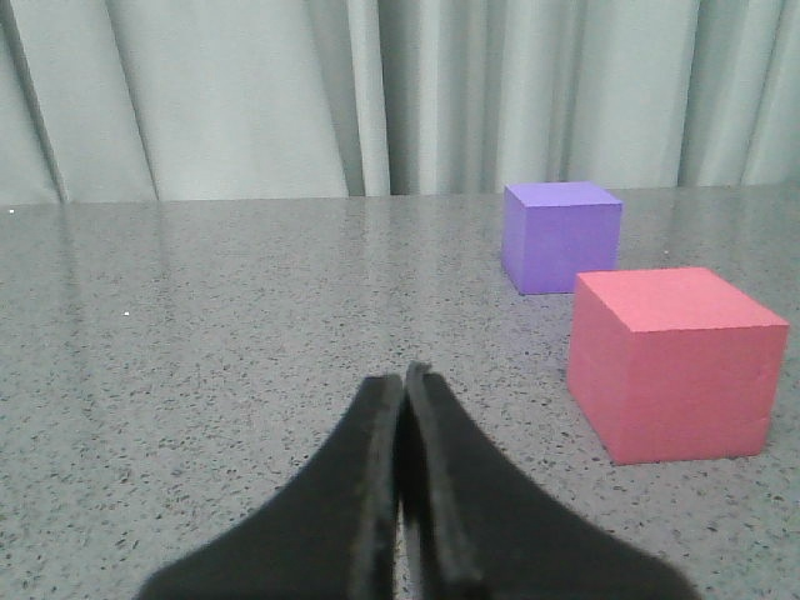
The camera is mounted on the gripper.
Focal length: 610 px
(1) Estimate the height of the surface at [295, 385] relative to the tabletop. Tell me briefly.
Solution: Its height is 0.0 cm.
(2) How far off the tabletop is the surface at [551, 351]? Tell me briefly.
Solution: It's 0.0 cm up.
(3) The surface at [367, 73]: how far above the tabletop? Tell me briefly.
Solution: It's 12.3 cm up.
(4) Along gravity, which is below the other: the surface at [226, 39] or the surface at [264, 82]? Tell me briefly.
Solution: It's the surface at [264, 82].
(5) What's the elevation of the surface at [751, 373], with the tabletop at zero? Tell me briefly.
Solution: It's 3.9 cm up.
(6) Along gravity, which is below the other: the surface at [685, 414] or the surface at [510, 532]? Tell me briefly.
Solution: It's the surface at [685, 414].
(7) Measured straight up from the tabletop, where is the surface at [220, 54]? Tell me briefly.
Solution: Its height is 14.2 cm.
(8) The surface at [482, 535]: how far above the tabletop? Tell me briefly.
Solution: Its height is 11.1 cm.
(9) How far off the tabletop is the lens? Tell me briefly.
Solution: It's 16.1 cm up.
